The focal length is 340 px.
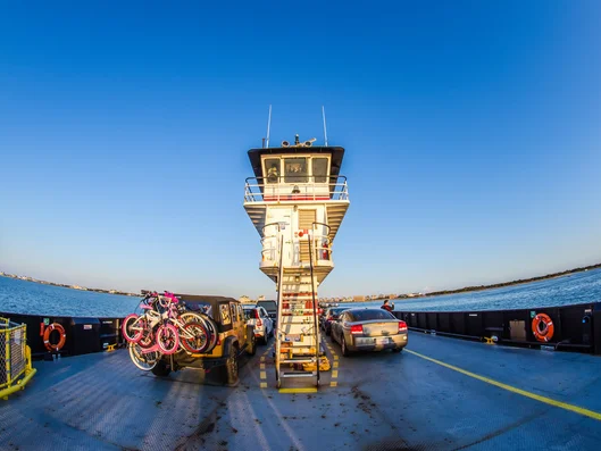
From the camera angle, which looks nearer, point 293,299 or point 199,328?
point 199,328

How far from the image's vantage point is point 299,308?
30.1ft

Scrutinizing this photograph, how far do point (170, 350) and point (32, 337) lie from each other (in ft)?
17.3

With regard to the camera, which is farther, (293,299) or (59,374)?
(293,299)

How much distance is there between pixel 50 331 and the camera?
9.20 meters

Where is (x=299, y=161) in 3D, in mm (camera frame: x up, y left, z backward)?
(2420, 40, -12962)

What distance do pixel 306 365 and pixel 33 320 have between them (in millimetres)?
7200

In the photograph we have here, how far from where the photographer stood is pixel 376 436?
3854mm

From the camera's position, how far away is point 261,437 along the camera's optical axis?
3949 millimetres

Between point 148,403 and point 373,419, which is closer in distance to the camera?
point 373,419

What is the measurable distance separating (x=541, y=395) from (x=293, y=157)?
10.2 m

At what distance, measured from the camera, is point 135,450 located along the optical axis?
364cm

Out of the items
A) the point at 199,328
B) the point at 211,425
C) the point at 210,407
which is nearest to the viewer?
the point at 211,425

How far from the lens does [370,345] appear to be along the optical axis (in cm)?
895

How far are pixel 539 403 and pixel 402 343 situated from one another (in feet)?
15.6

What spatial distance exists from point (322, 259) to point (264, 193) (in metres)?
3.55

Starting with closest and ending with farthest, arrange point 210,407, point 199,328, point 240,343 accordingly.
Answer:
1. point 210,407
2. point 199,328
3. point 240,343

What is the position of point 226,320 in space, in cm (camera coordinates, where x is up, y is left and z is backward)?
(-210, 162, -751)

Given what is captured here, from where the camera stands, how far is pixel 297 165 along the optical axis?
42.6ft

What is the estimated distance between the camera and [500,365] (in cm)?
719

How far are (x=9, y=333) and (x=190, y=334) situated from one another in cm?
292

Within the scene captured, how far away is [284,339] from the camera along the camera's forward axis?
8.42 meters

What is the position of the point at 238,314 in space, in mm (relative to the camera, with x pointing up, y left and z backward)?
(-2345, 1651, -9030)
